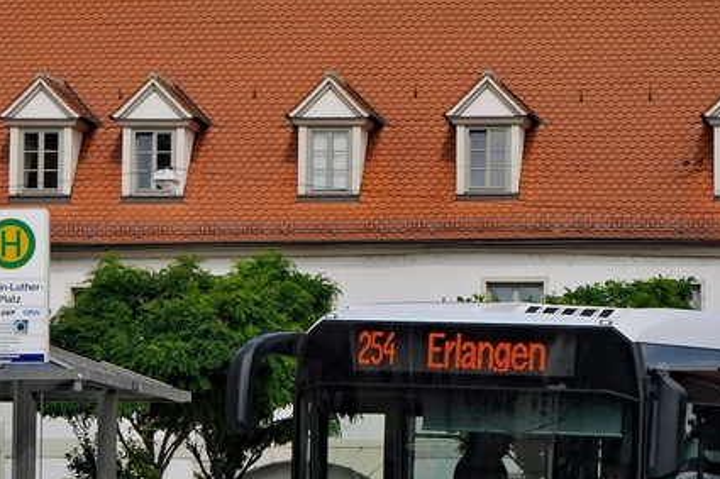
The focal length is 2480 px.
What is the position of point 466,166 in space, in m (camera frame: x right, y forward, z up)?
(2.08, 48.45, 1.42)

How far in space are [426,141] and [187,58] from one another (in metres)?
5.85

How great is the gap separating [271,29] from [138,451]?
27.6 m

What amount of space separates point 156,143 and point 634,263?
9907 mm

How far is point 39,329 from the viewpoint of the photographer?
56.9ft

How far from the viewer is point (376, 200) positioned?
48354 mm

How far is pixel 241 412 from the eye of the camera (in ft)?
53.9

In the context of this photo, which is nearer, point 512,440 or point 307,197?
point 512,440

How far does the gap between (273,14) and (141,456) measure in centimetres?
2893

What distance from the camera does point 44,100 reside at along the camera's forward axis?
163 ft

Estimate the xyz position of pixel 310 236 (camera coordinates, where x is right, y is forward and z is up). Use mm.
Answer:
(-945, 47924, 65)

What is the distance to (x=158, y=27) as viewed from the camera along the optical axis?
5278 cm

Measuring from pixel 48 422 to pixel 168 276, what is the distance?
48.4 ft

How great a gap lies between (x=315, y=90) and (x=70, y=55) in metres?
6.22

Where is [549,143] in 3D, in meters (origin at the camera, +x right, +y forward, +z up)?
(3.73, 48.68, 1.90)

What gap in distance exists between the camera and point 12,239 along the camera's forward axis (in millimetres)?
17376

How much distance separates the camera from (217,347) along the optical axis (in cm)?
3562

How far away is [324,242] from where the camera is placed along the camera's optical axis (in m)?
47.9

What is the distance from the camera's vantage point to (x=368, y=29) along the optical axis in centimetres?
5207

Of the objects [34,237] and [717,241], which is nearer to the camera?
[34,237]

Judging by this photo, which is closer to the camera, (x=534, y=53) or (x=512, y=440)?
(x=512, y=440)
